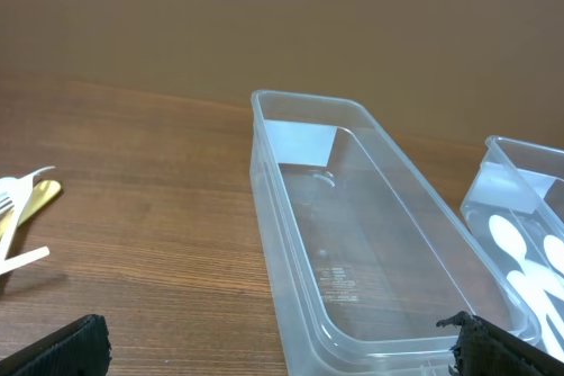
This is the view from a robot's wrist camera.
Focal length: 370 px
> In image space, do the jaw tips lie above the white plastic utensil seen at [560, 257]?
No.
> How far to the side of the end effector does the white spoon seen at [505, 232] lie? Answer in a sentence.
Lining my fingers up with the white spoon seen at [505, 232] takes a sideways move of 259 millimeters right.
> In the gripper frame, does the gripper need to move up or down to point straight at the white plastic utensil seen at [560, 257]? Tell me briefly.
Move down.
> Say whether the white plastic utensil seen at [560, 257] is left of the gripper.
no
